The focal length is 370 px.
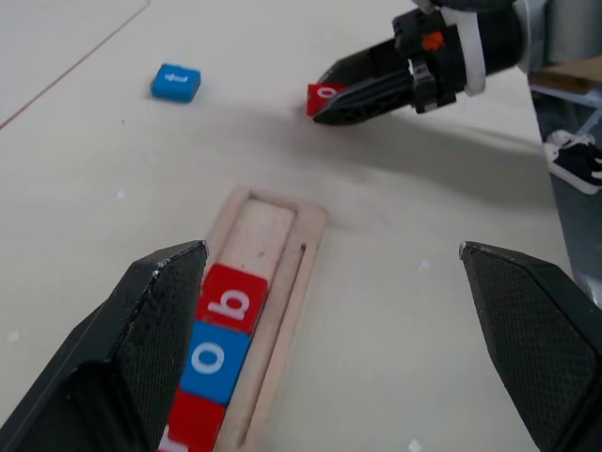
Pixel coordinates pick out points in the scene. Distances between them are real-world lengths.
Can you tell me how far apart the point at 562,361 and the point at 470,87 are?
0.219m

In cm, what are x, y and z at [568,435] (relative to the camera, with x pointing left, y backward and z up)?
(-4.6, -6.3, -3.6)

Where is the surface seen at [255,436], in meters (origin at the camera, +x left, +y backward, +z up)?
(0.019, -0.149, -0.085)

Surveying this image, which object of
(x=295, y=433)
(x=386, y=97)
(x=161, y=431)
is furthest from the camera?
(x=386, y=97)

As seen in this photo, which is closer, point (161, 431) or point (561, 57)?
point (161, 431)

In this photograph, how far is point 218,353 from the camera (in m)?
0.165

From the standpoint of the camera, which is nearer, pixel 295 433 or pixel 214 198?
pixel 295 433

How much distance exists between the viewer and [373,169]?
9.66 inches

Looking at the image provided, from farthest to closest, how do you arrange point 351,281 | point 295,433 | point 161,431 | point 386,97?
point 386,97 > point 351,281 > point 295,433 > point 161,431

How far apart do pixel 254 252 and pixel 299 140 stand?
0.095m

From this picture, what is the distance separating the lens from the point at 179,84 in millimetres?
269

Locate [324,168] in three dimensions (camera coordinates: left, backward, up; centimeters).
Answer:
(-1.6, -24.2, 3.9)

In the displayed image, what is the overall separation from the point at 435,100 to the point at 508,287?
19.3 centimetres

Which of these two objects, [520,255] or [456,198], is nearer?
[520,255]

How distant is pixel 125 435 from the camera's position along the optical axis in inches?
2.45

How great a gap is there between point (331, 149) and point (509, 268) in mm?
184

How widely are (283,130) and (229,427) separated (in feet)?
0.609

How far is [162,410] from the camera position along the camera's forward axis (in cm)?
7.2

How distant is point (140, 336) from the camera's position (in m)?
0.064

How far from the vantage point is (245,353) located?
0.167 meters

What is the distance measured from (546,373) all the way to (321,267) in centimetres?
13.8

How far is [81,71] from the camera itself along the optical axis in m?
0.277

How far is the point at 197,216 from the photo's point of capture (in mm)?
215
